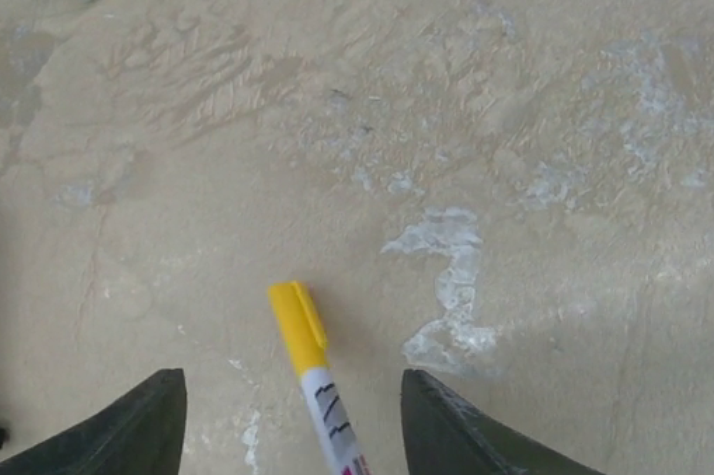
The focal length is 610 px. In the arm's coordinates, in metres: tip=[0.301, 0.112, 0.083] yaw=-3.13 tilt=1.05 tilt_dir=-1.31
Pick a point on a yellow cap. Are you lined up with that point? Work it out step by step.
Yellow cap: pixel (305, 336)
Where the gripper would land, going straight down: (374, 392)
Gap right in the picture: about -0.019 m
Gap up in the picture: about 0.018 m
Picture right, in the arm's axes = (cos(yaw), sin(yaw)) = (cos(-3.13), sin(-3.13)) = (-1.000, -0.012)
Picture up, in the arm's axes = (-sin(yaw), cos(yaw)) = (0.012, -1.000)
Move = gap right * picture right + gap up * picture up = -0.019 * (-1.000, -0.012) + 0.018 * (0.012, -1.000) = (0.019, -0.018) m
New position = tip + move = (0.301, 0.112) + (0.019, -0.018) = (0.320, 0.094) m
Length of the move = sqrt(0.019^2 + (-0.018)^2) = 0.026 m
Lined up (within 0.02 m)? 0.026 >= 0.02, so no
